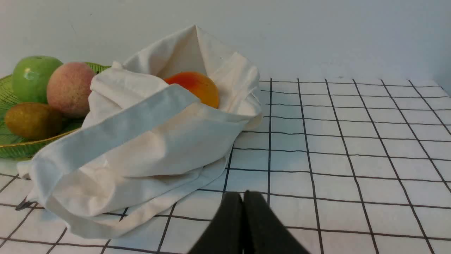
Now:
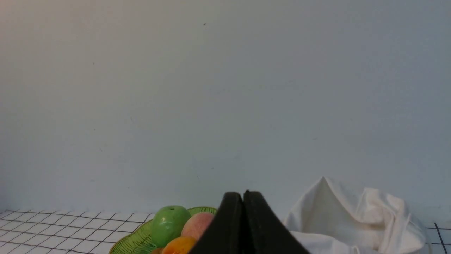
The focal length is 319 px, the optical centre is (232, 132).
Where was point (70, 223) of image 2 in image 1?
out of view
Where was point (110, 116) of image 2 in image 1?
out of view
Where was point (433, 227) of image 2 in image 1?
[323, 82]
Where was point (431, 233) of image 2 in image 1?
[321, 87]
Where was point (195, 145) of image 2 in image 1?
out of view
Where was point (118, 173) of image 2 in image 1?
out of view
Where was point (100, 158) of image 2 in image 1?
out of view
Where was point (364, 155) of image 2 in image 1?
[267, 0]
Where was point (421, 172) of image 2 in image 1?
[321, 22]
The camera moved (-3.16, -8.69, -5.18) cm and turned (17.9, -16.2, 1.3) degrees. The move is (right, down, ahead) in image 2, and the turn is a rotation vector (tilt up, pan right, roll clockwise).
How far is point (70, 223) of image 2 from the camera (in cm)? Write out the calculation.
Match in image 1: out of view, so can't triangulate
Depth by eye ≈ 81.2 cm
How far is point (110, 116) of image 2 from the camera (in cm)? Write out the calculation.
Match in image 1: out of view, so can't triangulate
Depth by eye ≈ 69.9 cm
